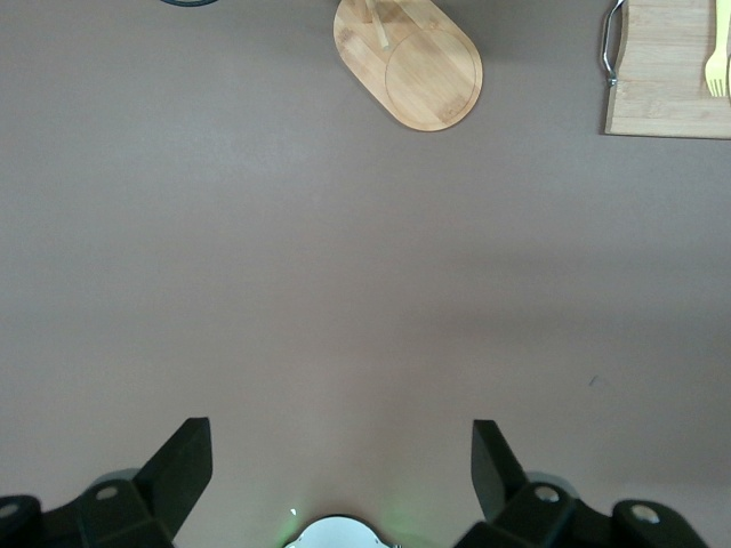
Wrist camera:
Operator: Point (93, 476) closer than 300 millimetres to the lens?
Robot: no
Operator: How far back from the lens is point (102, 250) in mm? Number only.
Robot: 645
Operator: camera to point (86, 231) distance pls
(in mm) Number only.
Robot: 640
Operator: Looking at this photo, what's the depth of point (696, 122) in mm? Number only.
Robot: 581
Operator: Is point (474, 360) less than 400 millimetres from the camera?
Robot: no
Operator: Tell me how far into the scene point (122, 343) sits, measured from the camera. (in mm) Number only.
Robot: 670
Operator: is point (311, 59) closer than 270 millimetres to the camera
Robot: no
